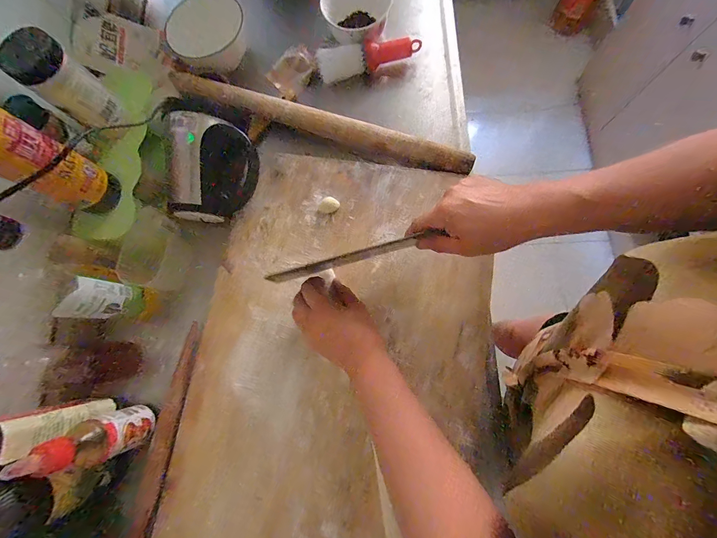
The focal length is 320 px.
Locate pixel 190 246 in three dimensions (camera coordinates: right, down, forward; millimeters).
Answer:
(-247, -33, 469)

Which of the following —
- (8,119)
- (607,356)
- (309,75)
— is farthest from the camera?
(309,75)

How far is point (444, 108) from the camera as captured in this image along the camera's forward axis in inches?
20.70

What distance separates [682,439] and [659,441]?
0.010 meters

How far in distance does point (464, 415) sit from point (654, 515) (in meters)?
0.253

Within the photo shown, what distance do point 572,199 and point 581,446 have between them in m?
0.196

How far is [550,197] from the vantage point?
288 mm

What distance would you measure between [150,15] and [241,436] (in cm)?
84.9

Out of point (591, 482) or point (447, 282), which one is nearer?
point (591, 482)

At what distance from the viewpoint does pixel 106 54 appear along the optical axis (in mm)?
508

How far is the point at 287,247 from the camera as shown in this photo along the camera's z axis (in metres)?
0.465

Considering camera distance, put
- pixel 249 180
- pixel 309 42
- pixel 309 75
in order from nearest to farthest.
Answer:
pixel 249 180
pixel 309 75
pixel 309 42

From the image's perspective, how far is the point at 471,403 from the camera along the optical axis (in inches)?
15.77

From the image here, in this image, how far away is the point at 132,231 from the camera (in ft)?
1.488

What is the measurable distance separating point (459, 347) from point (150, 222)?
0.469m

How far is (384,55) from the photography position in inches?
20.69

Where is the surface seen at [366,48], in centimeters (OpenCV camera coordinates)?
(1.3, -35.4, 51.5)

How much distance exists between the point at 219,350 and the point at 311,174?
0.946 feet

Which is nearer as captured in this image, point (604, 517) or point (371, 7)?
point (604, 517)

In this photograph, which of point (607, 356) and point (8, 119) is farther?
point (8, 119)

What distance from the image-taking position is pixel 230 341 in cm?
44.5

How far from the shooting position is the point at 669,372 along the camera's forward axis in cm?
18.6

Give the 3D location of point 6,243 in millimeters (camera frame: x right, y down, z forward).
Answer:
(-375, -27, 340)
